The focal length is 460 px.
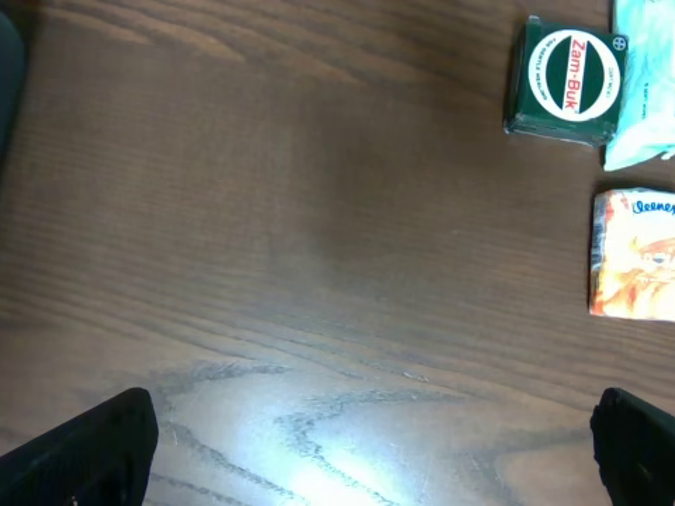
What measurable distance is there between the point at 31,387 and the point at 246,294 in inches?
5.52

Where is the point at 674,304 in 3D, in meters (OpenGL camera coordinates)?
(0.189, -0.029, -0.241)

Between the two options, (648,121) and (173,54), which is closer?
(648,121)

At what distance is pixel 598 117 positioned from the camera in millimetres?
253

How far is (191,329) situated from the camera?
11.16 inches

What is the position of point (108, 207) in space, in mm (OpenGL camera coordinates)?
(-140, 28, -292)

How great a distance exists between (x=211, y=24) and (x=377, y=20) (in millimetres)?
106

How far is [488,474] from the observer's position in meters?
0.267

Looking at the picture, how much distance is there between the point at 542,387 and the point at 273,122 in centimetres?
23.3

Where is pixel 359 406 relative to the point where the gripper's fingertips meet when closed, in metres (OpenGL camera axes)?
(0.007, -0.059, -0.180)

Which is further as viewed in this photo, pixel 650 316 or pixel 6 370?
pixel 6 370

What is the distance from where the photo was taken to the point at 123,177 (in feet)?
0.960

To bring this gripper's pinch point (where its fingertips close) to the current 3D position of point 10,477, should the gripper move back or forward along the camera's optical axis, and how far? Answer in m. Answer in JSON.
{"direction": "back", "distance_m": 0.028}

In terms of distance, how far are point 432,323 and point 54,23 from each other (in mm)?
306

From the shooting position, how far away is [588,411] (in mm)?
266

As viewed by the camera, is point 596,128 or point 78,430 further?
point 596,128

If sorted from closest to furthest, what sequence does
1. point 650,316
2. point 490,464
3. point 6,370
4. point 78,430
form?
1. point 78,430
2. point 650,316
3. point 490,464
4. point 6,370

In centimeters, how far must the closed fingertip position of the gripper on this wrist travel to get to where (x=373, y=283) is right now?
18.6

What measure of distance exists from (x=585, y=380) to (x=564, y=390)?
0.015m

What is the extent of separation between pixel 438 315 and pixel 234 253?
0.130 meters

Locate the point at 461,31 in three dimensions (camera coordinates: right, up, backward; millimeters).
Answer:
(80, 143, -288)

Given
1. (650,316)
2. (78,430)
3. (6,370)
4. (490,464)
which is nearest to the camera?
(78,430)

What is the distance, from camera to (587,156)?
27.7 cm

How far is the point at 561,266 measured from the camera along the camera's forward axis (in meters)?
0.274

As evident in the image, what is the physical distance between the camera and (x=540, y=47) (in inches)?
10.15

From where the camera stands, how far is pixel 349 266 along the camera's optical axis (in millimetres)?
281

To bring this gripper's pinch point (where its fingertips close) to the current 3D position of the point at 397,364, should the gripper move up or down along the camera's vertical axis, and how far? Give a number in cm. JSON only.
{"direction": "down", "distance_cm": 3.4}
